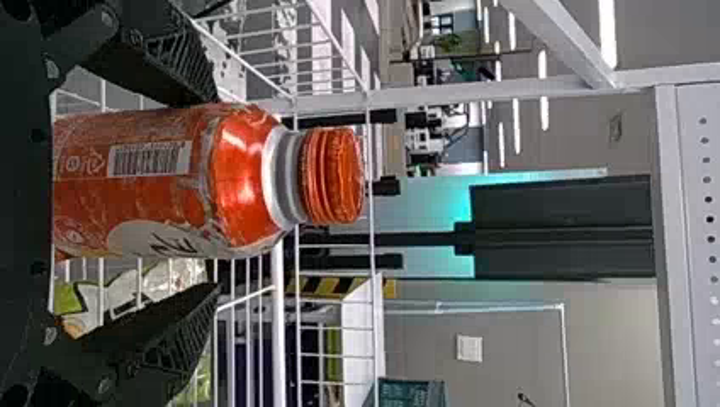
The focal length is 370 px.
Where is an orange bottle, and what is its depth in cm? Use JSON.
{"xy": [170, 182], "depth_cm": 12.5}
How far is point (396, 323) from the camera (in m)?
1.964
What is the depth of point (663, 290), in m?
0.300
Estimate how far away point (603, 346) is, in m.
1.741
